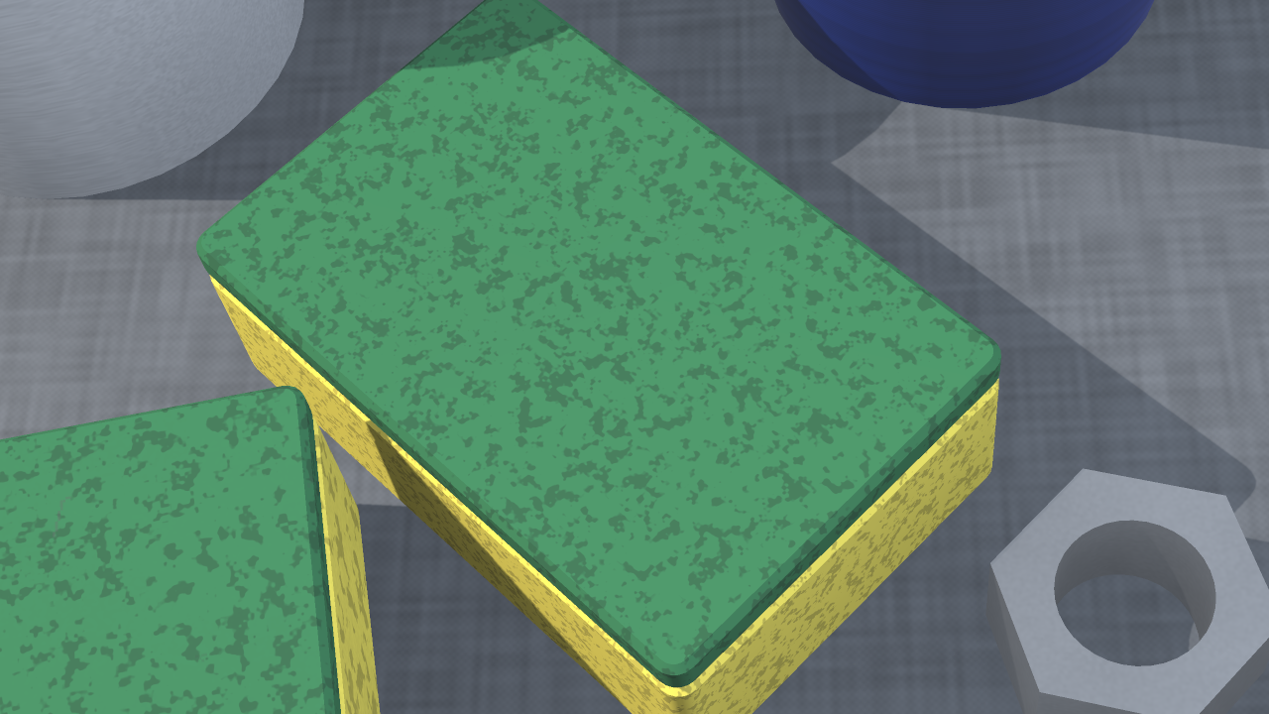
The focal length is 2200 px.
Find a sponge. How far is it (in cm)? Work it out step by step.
Location: (610, 359)
Edges: (356, 107), (877, 586)
Span in the image = √((877 − 356)² + (586 − 107)²) = 708 px
Physical span ≈ 9.9 cm
Distance from the camera = focal length × physical span ÷ span in the image = 2200 × 9.9 ÷ 708 = 30.8 cm
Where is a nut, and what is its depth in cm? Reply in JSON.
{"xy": [1142, 545], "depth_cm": 29.1}
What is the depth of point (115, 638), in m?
0.270
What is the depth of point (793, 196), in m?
0.295
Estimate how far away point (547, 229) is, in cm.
29.7
